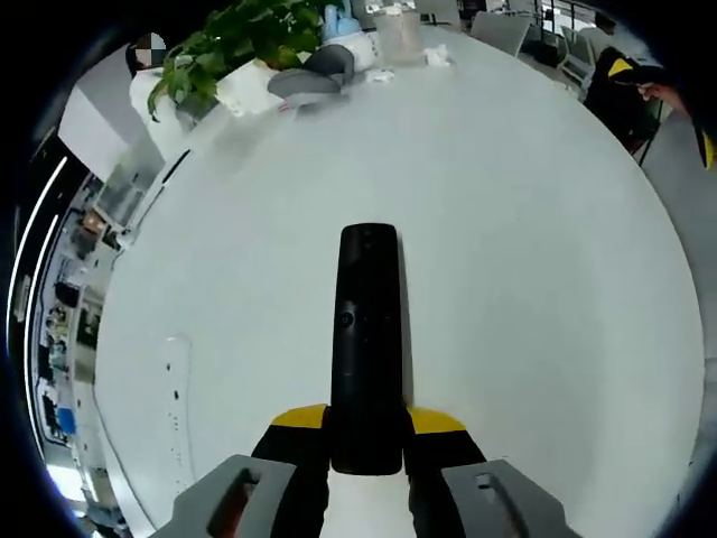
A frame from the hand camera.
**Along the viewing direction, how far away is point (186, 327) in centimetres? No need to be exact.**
The scene depth at point (186, 327) is 19cm.

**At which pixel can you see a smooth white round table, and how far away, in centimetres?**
(538, 224), 14cm

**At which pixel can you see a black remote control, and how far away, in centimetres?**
(368, 336), 12cm

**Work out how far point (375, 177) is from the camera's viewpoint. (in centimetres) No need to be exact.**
The picture puts point (375, 177) at a depth of 19cm.

